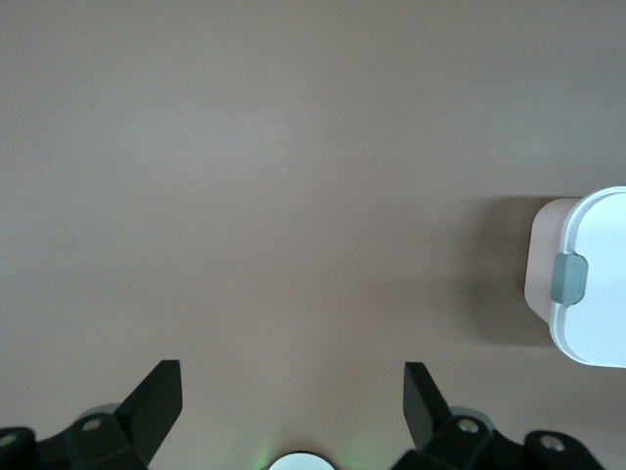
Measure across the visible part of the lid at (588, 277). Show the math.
True span ≈ 21.9 cm
Endpoints: (588, 196), (588, 363)
Span in pixels = 363 - 196 = 167 px
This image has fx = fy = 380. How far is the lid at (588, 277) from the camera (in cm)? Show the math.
Distance from the camera = focal length × true span / span in pixels = 380 × 21.9 / 167 = 49.8 cm
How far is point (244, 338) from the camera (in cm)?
67.8
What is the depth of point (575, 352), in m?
0.492
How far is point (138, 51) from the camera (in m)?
0.610
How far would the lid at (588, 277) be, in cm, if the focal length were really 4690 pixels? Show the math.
Distance from the camera = focal length × true span / span in pixels = 4690 × 21.9 / 167 = 615.0 cm
